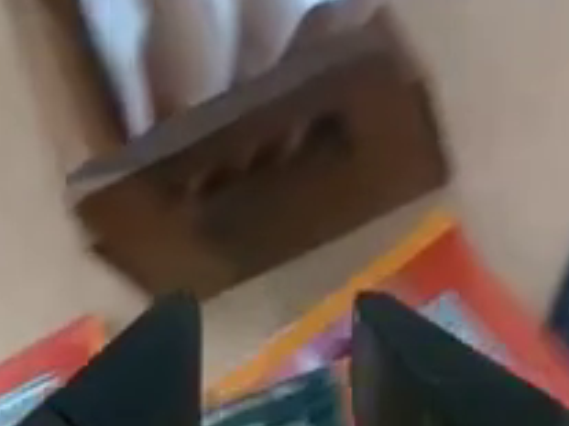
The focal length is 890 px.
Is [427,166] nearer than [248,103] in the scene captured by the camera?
No

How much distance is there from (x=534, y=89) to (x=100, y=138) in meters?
0.106

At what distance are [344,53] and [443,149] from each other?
49 mm

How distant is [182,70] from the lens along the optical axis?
17.6 centimetres

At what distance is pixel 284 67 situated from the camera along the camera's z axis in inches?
6.61

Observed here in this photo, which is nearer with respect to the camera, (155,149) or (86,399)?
(86,399)

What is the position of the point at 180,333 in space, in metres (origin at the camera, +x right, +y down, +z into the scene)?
(-0.011, 0.012, 0.091)

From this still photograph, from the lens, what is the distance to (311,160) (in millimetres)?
189

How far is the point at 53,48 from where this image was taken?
0.210 metres

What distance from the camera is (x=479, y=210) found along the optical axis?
0.706 ft

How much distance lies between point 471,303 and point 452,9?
3.29 inches

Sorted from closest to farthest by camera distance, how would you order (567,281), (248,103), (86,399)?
(86,399), (248,103), (567,281)

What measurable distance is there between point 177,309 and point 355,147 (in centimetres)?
10.0

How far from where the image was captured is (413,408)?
0.086 m

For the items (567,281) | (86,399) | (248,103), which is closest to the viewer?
(86,399)

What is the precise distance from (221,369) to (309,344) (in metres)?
0.024

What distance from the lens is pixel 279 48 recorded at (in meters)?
0.166

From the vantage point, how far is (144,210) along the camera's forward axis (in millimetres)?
182

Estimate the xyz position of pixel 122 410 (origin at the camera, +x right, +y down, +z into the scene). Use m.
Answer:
(-0.013, 0.016, 0.072)

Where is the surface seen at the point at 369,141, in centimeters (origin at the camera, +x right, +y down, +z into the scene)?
(1.7, -1.5, 19.0)

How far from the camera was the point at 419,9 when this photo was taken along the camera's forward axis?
24.2cm

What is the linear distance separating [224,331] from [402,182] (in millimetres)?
57
